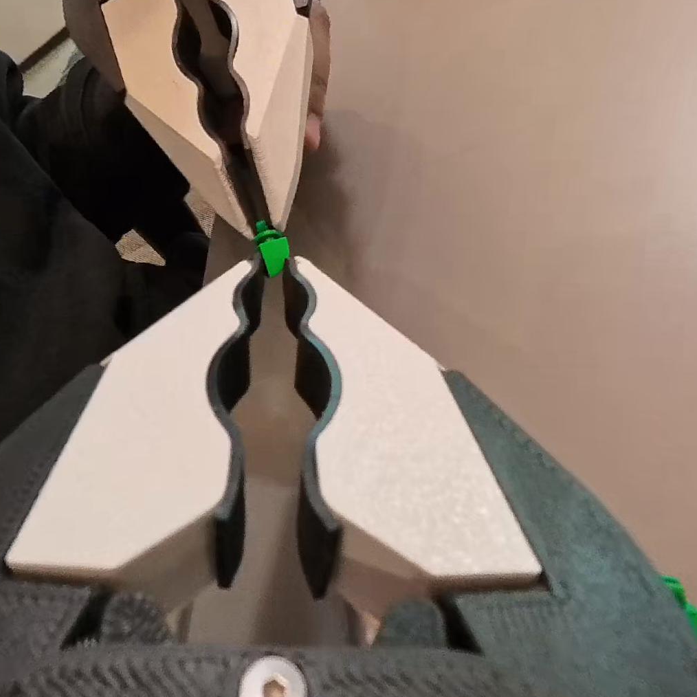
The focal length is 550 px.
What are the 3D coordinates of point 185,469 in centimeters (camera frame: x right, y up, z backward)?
(-2.3, -1.6, -7.5)

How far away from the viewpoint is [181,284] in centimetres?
32.2

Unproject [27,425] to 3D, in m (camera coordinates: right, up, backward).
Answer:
(-0.049, -0.011, -0.078)

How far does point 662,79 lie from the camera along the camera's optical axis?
18.8cm

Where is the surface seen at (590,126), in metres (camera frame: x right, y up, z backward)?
(0.079, 0.076, -0.193)

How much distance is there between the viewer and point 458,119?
0.225 m

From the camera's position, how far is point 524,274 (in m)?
0.179

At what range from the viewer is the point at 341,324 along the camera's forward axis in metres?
0.107

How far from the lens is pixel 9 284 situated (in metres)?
0.230

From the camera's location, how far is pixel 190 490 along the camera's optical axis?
7.2cm

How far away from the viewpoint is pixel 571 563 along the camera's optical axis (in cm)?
7.1

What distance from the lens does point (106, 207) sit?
0.345 metres
